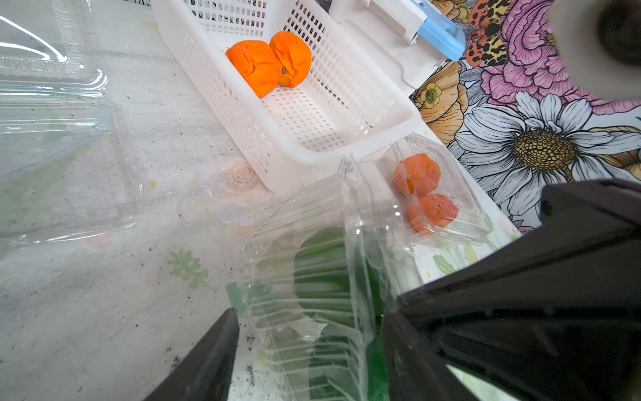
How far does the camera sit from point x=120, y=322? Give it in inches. 5.8 in, roughly.
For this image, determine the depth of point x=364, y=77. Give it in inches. About 14.0 in.
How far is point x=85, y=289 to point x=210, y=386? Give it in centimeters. Around 13.8 cm, point to point.
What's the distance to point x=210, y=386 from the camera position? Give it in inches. Approximately 2.9 in.
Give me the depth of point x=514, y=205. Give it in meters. About 0.561 m.
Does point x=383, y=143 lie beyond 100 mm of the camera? Yep
